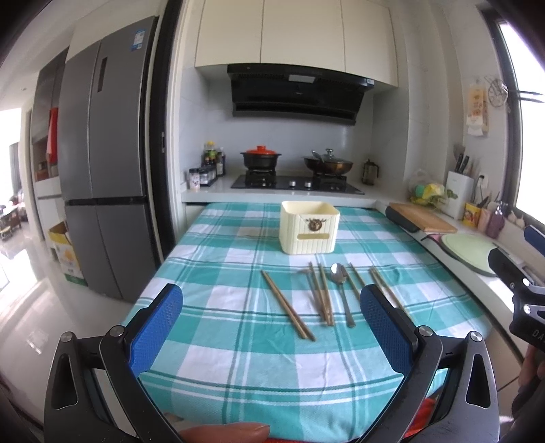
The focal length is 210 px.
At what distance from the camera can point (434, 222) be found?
0.685 m

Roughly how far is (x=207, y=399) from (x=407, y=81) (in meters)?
1.579

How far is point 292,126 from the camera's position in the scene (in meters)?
1.420

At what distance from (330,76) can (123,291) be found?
1.945m

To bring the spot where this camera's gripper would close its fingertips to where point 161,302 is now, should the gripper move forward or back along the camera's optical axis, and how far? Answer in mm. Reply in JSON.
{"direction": "back", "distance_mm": 43}

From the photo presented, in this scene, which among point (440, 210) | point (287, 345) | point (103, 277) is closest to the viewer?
point (287, 345)

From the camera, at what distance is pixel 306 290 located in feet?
1.510

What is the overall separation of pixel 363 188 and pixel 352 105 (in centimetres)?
59.5

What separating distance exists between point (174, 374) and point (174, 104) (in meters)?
0.998

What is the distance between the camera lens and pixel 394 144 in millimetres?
1128

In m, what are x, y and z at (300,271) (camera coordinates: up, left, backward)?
(-0.118, -0.077, -0.530)

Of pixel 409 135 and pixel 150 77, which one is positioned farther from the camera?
pixel 409 135

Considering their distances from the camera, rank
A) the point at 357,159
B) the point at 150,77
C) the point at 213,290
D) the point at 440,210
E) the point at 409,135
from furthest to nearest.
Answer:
1. the point at 357,159
2. the point at 409,135
3. the point at 440,210
4. the point at 150,77
5. the point at 213,290

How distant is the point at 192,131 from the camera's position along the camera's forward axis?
1.095 metres

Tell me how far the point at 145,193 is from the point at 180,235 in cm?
29.5

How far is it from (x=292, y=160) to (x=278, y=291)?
1.244 meters

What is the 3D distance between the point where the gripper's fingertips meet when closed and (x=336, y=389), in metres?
0.250

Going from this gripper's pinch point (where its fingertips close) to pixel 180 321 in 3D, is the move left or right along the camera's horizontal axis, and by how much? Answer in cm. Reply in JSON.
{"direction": "left", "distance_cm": 17.2}

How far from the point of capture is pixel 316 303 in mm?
419

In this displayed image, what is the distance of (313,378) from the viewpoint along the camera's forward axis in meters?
0.252

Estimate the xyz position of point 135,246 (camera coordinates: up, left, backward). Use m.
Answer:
(-0.123, 0.789, -1.044)

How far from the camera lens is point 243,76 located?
102.6 centimetres

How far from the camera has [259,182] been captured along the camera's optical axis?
1.212 meters

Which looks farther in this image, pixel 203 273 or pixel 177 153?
pixel 177 153

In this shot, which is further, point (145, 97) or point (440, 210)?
point (440, 210)

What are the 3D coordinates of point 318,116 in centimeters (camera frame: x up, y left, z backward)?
(76.3, -33.5, -130.3)

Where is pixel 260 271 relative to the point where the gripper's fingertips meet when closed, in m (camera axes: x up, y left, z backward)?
(-0.080, 0.026, -0.396)
